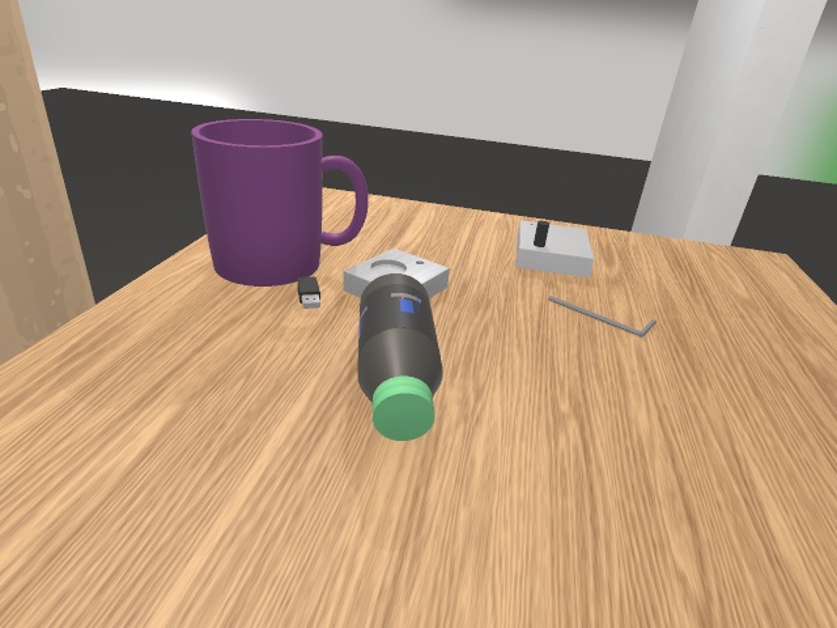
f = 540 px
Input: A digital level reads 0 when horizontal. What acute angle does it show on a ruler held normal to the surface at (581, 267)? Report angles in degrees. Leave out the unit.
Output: 0
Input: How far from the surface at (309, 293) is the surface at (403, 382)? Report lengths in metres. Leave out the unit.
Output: 0.155
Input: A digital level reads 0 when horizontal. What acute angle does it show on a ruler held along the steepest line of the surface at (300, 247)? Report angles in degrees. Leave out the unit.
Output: 87
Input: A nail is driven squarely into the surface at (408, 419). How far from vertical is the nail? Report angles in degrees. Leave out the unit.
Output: 90
